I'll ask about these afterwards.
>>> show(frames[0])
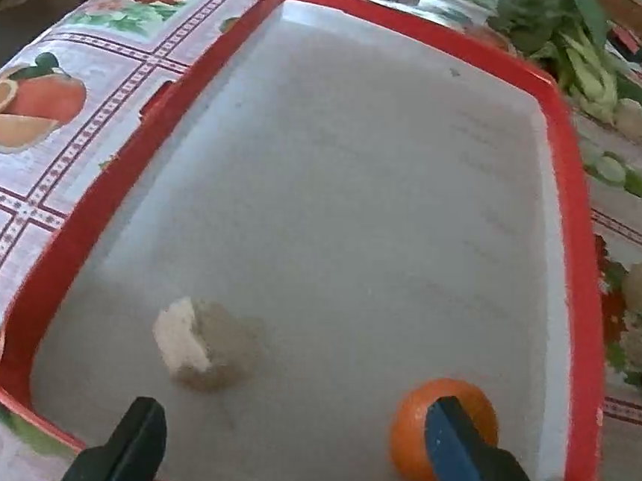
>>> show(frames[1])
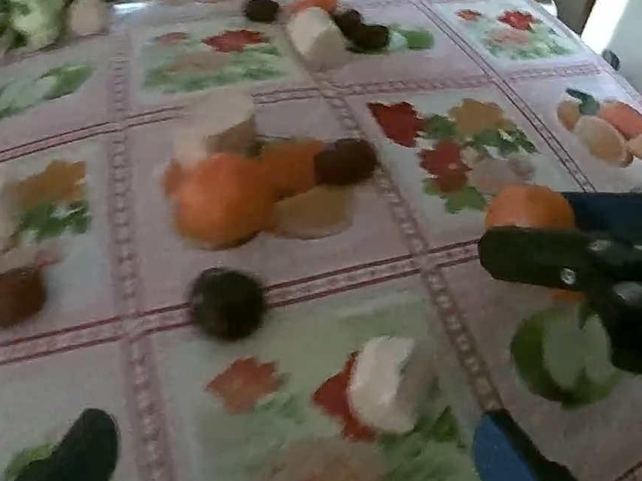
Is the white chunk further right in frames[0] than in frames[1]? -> No
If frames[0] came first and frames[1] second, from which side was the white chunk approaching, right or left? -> Left
